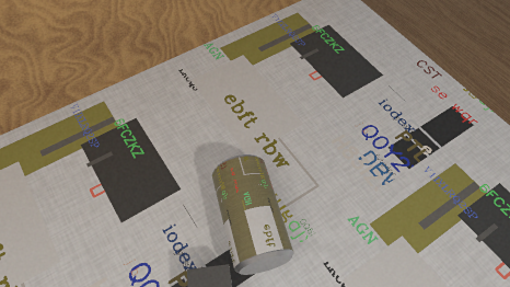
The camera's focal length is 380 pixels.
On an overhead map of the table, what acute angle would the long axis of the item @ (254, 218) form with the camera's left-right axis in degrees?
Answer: 75 deg.
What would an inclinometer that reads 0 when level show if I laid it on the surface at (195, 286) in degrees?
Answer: 0 deg.
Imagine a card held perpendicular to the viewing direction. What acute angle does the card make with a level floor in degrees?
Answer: 32 deg.
